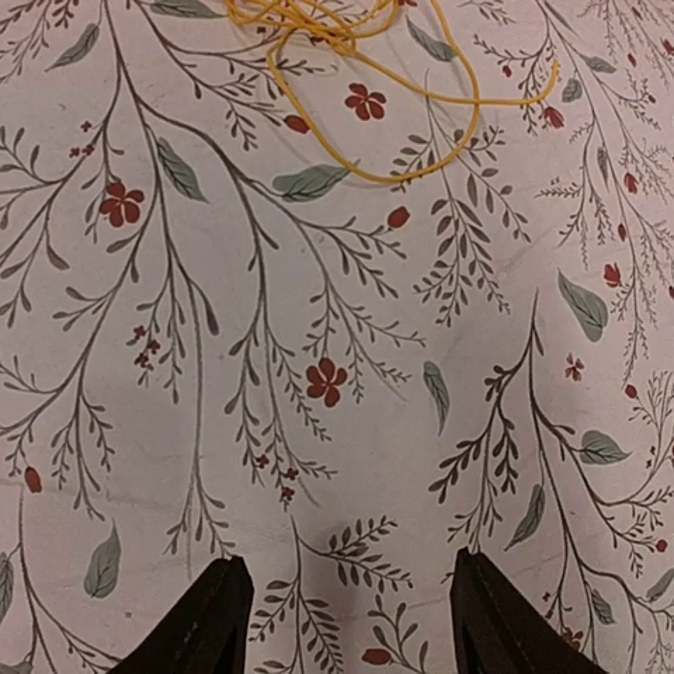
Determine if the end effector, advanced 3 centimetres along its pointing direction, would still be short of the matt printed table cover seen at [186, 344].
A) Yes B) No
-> A
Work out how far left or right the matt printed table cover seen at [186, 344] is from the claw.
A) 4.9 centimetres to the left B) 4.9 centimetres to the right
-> A
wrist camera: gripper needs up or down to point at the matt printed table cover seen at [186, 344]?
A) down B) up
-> B
